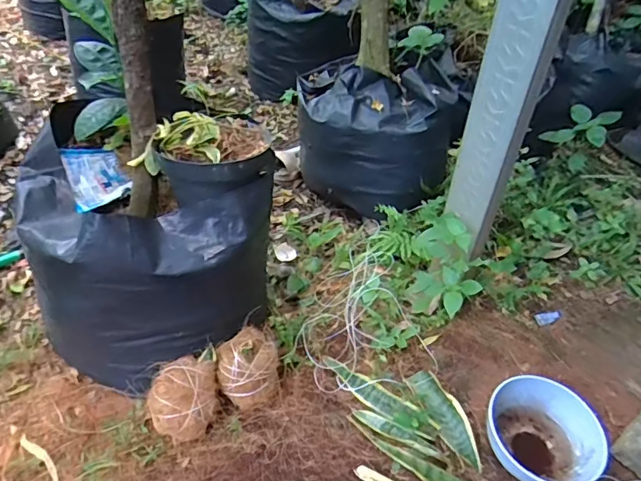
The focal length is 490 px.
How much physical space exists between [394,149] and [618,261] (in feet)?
1.711

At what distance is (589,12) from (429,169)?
107.5cm

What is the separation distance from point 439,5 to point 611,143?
64.5 cm

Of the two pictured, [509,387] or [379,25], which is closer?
[509,387]

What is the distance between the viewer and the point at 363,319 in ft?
2.782

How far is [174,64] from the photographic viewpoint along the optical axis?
1293 mm

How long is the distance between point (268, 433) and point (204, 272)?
25.0 cm

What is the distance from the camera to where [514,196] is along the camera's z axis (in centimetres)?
104.4

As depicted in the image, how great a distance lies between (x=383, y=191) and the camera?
3.337 feet

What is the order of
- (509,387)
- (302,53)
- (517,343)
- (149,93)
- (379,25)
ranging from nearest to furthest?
(149,93) < (509,387) < (517,343) < (379,25) < (302,53)

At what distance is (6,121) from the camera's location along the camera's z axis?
1168mm

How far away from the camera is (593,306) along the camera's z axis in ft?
3.164

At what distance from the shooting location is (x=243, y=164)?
59.6 centimetres

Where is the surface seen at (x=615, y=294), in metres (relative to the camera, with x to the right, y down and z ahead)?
(0.577, 0.106, 0.981)

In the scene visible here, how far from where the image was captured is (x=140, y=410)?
2.289ft

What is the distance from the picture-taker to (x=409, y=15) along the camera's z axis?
1.568 metres

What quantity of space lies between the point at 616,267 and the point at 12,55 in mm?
1757

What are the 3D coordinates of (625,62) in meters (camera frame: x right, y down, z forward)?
(0.952, -0.555, 1.564)

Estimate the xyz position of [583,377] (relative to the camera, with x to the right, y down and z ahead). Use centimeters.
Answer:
(42.4, 22.2, 80.8)

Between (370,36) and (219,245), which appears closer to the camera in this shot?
(219,245)

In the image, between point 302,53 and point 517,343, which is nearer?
point 517,343

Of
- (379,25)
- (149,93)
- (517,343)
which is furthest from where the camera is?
(379,25)

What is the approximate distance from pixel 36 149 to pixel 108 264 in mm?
234
